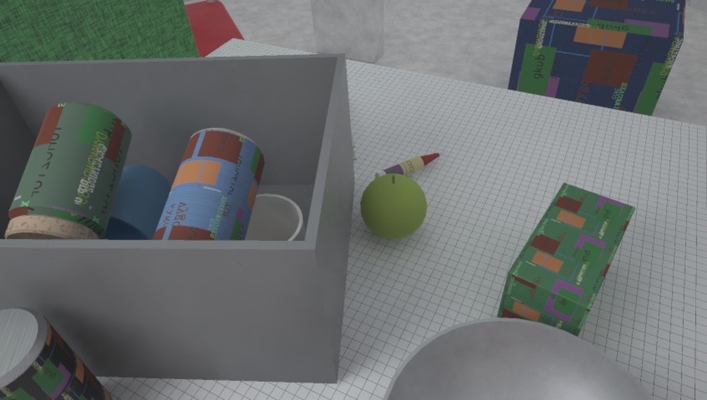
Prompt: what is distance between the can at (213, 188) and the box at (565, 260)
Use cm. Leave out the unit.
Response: 28.6

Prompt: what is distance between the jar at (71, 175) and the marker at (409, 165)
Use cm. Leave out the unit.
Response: 36.0

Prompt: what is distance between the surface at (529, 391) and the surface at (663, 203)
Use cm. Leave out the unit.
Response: 30.0

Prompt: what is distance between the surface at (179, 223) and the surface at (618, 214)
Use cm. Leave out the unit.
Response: 36.8

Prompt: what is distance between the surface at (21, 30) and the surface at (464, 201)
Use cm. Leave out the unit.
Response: 67.0

